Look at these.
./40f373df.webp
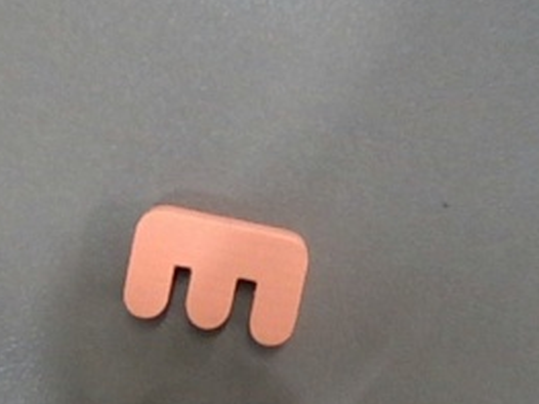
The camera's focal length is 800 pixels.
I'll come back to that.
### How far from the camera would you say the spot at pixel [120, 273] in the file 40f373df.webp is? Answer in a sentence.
From the lens, the spot at pixel [120, 273] in the file 40f373df.webp is about 151 millimeters away.

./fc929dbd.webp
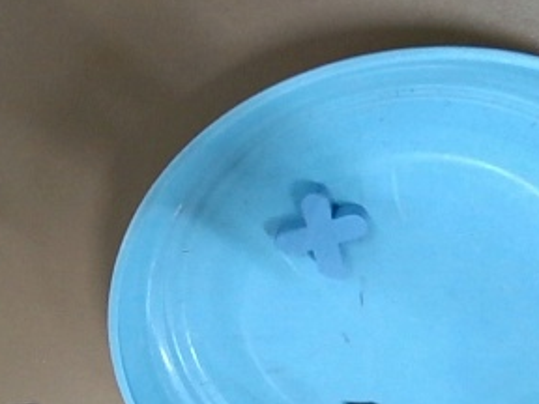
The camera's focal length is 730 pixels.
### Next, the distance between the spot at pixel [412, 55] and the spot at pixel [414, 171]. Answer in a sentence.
A string stretched from the spot at pixel [412, 55] to the spot at pixel [414, 171] would measure 47 millimeters.

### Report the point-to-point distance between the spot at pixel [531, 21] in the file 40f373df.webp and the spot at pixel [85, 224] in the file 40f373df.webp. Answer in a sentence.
Measured point to point, the spot at pixel [531, 21] in the file 40f373df.webp and the spot at pixel [85, 224] in the file 40f373df.webp are 91 millimeters apart.

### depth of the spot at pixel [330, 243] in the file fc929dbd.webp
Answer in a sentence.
In camera coordinates, the spot at pixel [330, 243] in the file fc929dbd.webp has a depth of 235 millimeters.

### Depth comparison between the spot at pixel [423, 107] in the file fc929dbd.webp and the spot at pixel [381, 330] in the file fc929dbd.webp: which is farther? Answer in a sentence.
Of the spot at pixel [423, 107] in the file fc929dbd.webp and the spot at pixel [381, 330] in the file fc929dbd.webp, the more remote from the camera is the spot at pixel [381, 330] in the file fc929dbd.webp.

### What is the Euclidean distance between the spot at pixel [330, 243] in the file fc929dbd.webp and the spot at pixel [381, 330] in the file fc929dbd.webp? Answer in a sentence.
In the real scene, the spot at pixel [330, 243] in the file fc929dbd.webp and the spot at pixel [381, 330] in the file fc929dbd.webp are separated by 39 millimeters, point to point.

